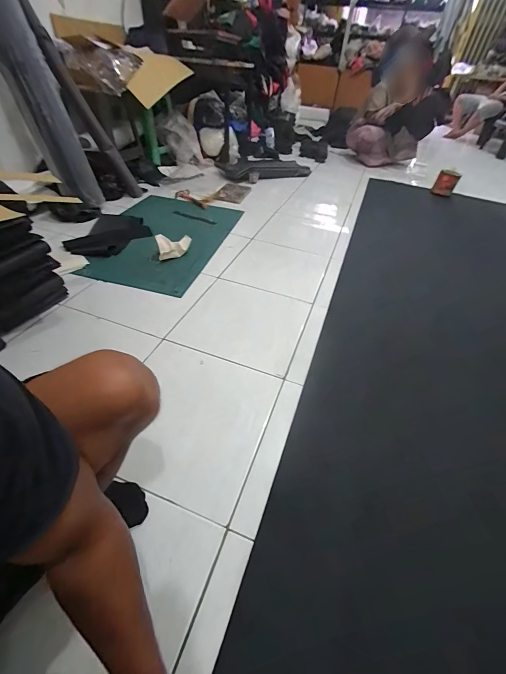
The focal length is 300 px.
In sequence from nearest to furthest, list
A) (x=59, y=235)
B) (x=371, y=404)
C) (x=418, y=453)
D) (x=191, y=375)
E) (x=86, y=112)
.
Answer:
(x=418, y=453), (x=371, y=404), (x=191, y=375), (x=59, y=235), (x=86, y=112)

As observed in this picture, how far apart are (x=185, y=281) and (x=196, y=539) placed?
858 mm

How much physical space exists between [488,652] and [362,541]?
0.219 m

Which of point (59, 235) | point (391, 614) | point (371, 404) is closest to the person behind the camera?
point (391, 614)

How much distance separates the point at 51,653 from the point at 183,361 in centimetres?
60.2

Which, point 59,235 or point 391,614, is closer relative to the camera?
point 391,614

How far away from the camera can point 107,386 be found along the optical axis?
1.075 ft

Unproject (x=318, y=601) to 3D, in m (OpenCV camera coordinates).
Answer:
(0.123, 0.496, 0.555)

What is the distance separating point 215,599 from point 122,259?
1.156m

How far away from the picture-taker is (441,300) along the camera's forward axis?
93.33 inches

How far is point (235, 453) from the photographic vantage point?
676mm

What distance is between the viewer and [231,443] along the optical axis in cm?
69.1

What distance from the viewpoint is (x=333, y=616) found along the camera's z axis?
52.8cm

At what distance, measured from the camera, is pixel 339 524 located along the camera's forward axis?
64.3 cm

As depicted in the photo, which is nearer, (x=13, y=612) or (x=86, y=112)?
(x=13, y=612)

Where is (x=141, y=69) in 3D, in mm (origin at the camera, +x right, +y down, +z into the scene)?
(-622, -1497, 1654)

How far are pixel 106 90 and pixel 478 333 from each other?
2.908 m

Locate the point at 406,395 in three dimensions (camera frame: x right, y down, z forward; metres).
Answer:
(0.379, 0.144, 0.728)

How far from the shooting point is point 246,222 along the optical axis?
1.638m

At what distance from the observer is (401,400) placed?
729 mm

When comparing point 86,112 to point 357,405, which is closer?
point 357,405

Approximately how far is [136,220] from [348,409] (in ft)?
4.410

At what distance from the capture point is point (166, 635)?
1.474ft
